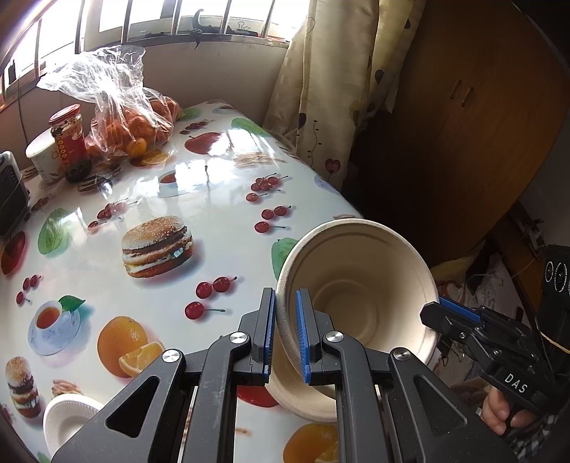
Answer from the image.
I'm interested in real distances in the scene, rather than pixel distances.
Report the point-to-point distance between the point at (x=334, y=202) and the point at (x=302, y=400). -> 29.2 cm
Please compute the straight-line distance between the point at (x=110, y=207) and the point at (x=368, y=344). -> 36.5 cm
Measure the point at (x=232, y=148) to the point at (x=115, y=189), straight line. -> 22.9 cm
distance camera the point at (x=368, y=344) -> 16.1 cm
